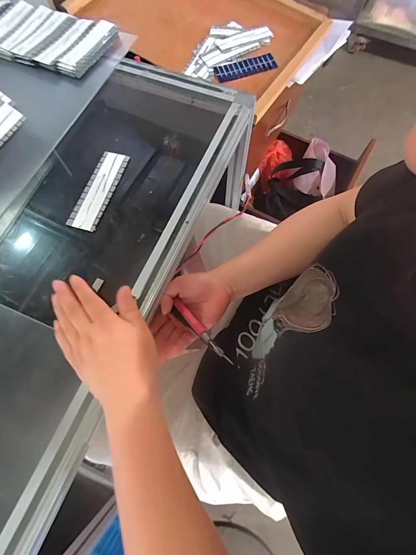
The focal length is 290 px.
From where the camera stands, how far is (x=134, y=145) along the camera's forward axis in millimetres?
529

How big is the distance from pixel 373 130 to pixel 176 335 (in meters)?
1.711

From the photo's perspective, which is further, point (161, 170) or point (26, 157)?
point (161, 170)

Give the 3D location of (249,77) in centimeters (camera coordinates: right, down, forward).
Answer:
(8.1, -39.5, 54.4)

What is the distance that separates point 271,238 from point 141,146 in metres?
0.321

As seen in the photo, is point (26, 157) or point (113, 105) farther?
point (113, 105)

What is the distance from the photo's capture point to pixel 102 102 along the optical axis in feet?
1.478

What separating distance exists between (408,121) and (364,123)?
256 millimetres

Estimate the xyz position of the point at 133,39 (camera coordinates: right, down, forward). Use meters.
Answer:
(-0.135, -0.431, 0.494)

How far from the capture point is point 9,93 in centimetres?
44.2

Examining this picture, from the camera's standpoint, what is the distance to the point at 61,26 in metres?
0.495

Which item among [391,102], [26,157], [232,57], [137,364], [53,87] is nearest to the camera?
[137,364]

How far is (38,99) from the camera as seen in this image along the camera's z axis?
1.443ft

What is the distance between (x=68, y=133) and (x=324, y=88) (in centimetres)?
159.1

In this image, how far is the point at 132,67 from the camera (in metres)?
0.474

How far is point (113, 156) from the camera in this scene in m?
0.406

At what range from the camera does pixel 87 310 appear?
0.295m

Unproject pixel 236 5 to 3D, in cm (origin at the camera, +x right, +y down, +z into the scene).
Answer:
(6.3, -60.0, 59.8)

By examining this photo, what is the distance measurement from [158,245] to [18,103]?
336mm

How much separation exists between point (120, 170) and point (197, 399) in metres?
0.353

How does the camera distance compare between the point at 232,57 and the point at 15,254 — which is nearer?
the point at 15,254

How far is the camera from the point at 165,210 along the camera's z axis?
608mm

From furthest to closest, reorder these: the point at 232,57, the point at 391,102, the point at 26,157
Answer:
the point at 391,102, the point at 232,57, the point at 26,157
